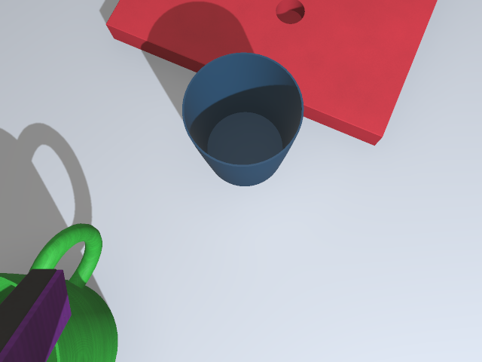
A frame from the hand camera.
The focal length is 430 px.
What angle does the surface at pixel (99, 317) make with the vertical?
3°

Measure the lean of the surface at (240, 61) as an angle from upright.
3°

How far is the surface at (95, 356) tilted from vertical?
2°

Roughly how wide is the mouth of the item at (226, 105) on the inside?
6.4 centimetres

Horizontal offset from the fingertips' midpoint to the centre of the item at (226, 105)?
9.3 centimetres

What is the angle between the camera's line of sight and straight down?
13°

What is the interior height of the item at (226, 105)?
7.2 centimetres

